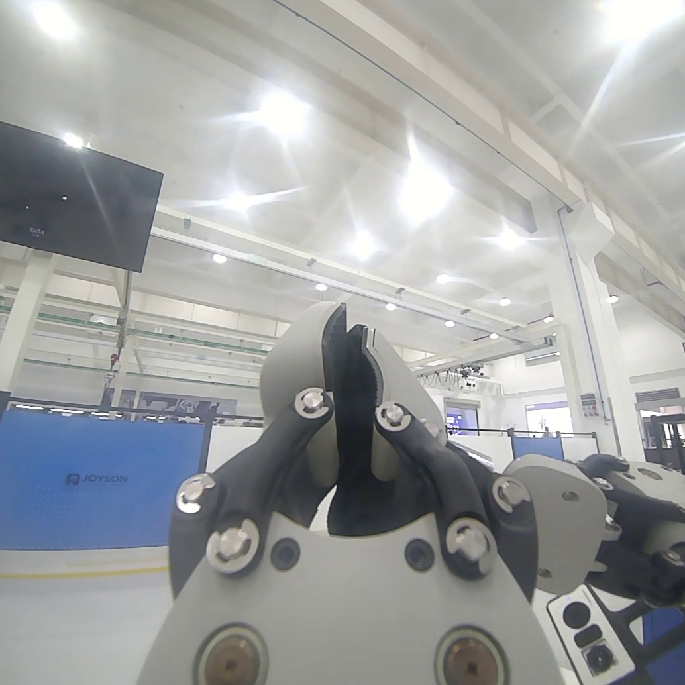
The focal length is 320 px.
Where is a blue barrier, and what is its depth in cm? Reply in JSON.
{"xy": [72, 481], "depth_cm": 219.2}
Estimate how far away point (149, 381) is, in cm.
672.6
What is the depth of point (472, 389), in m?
8.065
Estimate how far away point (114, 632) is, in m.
1.415
